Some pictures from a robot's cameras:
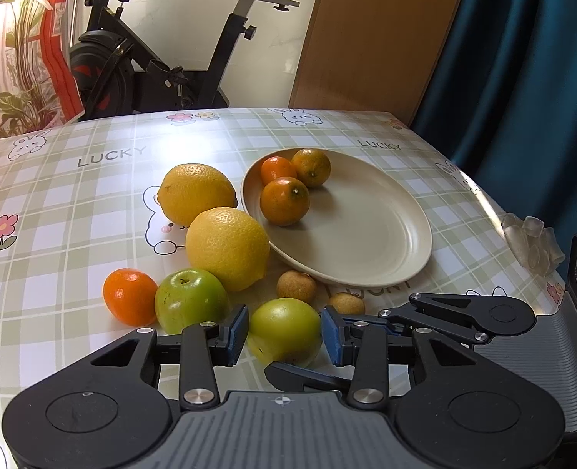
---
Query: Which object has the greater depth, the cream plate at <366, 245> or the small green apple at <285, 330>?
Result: the cream plate
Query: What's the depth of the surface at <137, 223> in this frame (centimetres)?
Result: ~22.5 centimetres
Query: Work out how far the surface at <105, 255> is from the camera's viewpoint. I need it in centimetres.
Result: ~19.5 centimetres
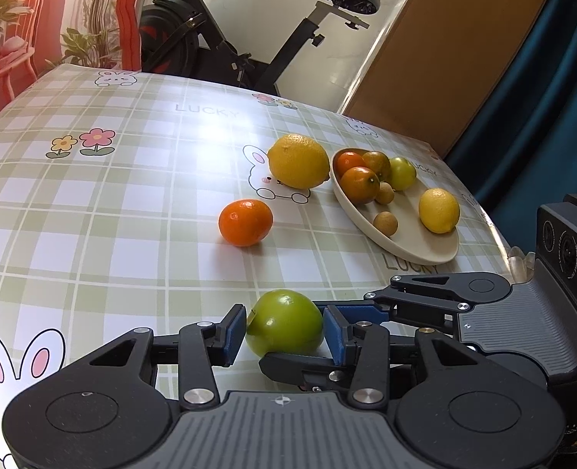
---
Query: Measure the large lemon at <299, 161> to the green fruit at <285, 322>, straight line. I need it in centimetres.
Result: ~16.9 centimetres
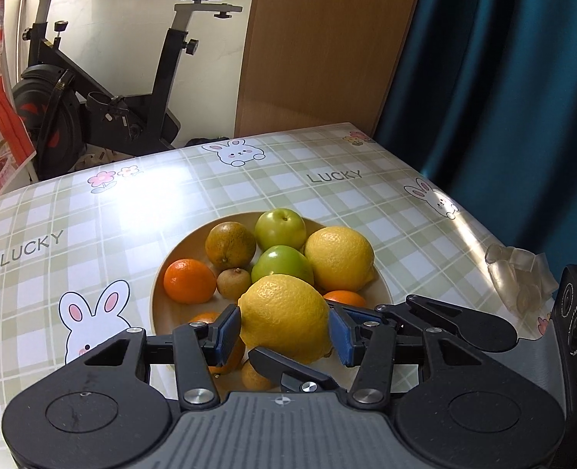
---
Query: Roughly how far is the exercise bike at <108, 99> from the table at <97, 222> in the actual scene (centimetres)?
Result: ~64.2 centimetres
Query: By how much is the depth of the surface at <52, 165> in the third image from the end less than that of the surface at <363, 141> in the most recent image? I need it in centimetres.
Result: 25.4 centimetres
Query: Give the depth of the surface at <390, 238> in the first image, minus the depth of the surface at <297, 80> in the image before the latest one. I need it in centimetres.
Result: -89.7 centimetres
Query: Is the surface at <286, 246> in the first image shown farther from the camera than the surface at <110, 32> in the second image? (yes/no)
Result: no
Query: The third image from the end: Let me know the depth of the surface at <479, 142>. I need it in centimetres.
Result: ~50.4 centimetres
